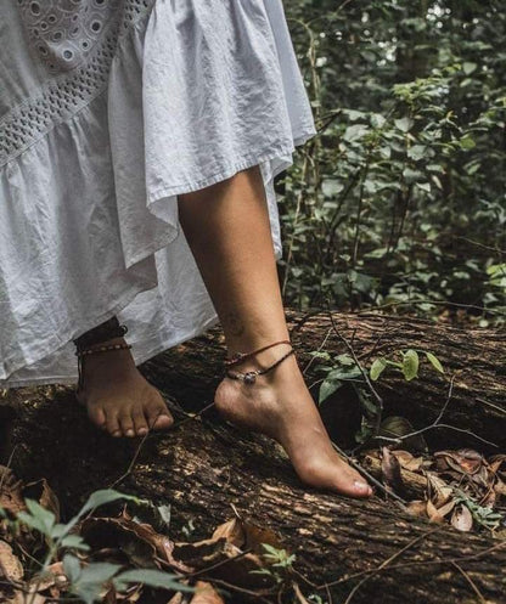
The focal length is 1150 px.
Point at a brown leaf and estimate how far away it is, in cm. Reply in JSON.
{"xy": [130, 541], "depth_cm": 127.0}
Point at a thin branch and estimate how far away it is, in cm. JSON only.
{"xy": [389, 562], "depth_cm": 116.2}
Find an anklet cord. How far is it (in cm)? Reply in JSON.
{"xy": [258, 372], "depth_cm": 139.9}
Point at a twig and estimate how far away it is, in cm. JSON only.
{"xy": [361, 372], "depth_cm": 154.9}
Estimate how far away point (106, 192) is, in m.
1.418
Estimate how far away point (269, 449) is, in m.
1.473
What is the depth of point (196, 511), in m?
1.312
